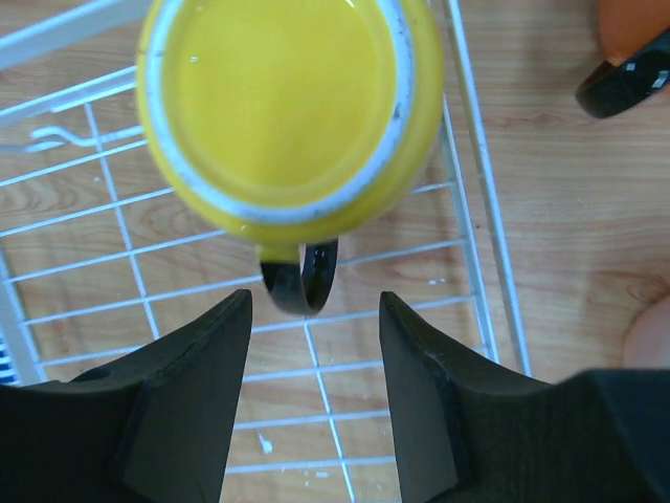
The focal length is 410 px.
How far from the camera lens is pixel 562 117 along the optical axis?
0.670 feet

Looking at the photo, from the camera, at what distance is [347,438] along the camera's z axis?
260mm

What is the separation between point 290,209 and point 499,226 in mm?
153

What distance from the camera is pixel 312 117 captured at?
0.100 meters

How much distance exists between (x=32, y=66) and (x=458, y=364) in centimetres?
30.7

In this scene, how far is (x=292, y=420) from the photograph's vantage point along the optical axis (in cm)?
26.3

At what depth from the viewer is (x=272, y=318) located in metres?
0.255

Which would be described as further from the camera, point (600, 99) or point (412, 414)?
point (600, 99)

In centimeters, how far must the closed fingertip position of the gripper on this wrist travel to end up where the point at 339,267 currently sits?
9.3

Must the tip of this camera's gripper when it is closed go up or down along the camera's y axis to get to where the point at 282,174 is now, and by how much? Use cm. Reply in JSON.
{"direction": "up", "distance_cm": 3.8}

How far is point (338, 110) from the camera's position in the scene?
0.322 feet

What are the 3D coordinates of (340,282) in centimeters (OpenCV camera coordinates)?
(0.5, 2.0, 24.2)

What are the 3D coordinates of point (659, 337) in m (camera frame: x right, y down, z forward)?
(0.154, 0.042, 0.189)

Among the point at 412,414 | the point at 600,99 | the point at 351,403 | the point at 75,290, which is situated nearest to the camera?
the point at 412,414

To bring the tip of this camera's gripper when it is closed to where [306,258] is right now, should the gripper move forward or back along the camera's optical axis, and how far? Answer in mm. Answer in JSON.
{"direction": "forward", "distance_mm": 27}

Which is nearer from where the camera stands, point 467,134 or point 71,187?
point 467,134

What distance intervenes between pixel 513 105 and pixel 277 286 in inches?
6.31

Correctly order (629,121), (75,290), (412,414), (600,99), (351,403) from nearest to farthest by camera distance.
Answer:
(412,414), (600,99), (629,121), (351,403), (75,290)

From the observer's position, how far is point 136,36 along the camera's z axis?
238 millimetres

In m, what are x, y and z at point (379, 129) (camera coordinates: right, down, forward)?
(0.011, -0.028, 0.096)

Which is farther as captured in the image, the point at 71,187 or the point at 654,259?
the point at 71,187

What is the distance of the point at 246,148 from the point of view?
0.341ft

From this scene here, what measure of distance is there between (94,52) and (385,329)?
0.245m

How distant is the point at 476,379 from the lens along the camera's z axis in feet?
0.238

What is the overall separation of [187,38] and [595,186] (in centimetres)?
20.2

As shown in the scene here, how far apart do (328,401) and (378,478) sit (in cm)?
6.1

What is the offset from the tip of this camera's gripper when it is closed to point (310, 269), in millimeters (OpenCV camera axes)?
(-3, -11, 27)
